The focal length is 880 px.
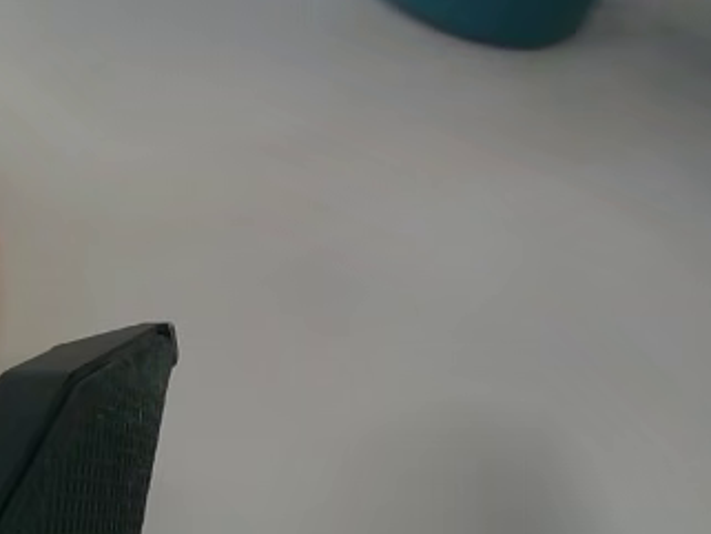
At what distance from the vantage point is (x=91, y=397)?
7.9cm

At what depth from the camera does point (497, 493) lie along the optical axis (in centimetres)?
13.2

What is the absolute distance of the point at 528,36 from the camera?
239 millimetres

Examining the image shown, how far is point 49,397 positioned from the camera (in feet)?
0.24

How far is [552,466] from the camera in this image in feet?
0.45

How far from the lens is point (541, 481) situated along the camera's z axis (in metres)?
0.13

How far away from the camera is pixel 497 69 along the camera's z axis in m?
0.23

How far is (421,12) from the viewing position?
0.24 m

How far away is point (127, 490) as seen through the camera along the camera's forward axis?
8.6 cm
